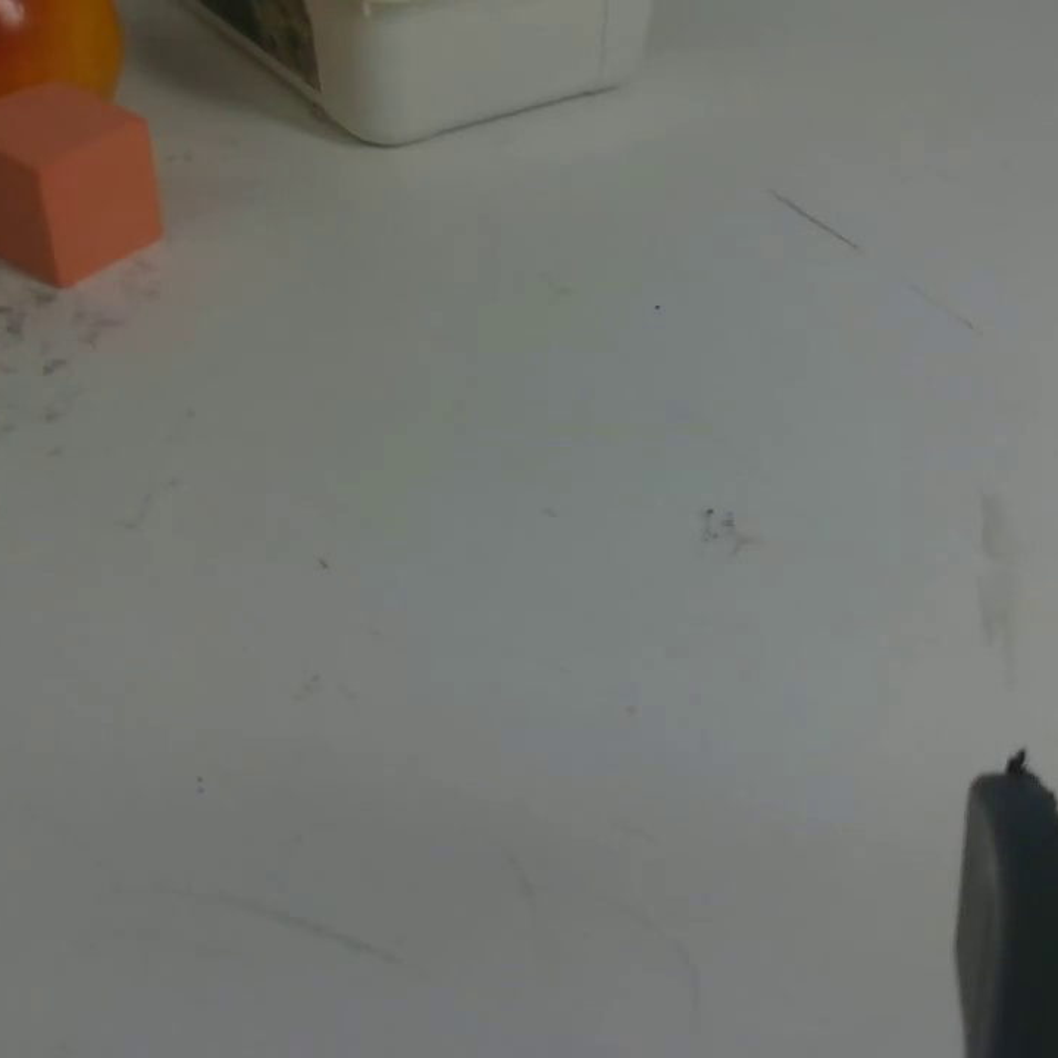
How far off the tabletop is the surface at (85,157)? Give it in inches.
It's 1.4 in up.
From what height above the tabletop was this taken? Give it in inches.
The camera is at 8.3 in.
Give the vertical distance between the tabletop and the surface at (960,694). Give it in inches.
It's 0.0 in up.
